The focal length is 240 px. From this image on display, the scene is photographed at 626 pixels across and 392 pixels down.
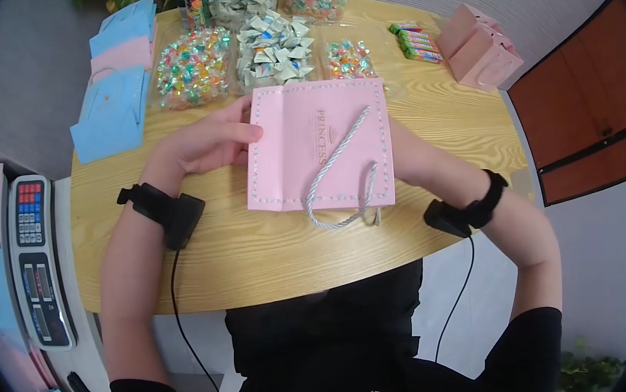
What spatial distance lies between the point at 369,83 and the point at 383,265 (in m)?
0.240

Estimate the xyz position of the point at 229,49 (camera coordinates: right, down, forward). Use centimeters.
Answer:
(-12.4, -21.6, 28.7)

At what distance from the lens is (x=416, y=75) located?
0.409m

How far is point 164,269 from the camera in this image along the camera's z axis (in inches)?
9.60

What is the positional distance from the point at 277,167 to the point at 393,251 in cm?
20.8

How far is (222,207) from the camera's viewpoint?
293mm

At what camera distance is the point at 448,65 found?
43.1 centimetres

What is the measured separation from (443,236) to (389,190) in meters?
0.210

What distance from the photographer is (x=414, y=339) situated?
0.429 meters

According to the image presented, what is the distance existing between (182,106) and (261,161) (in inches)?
6.91

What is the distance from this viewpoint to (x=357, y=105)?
222 mm

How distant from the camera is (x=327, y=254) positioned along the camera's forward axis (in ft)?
0.999

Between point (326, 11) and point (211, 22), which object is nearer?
point (211, 22)

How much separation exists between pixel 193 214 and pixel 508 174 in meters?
0.600

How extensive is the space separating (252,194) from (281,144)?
0.192ft

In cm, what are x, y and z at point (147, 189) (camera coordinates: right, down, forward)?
(-19.0, -0.5, 22.4)

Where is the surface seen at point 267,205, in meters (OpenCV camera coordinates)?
(-0.045, 0.009, 0.234)

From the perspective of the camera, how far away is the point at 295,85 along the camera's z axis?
24.2 cm

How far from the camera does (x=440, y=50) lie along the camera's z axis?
43.3 cm
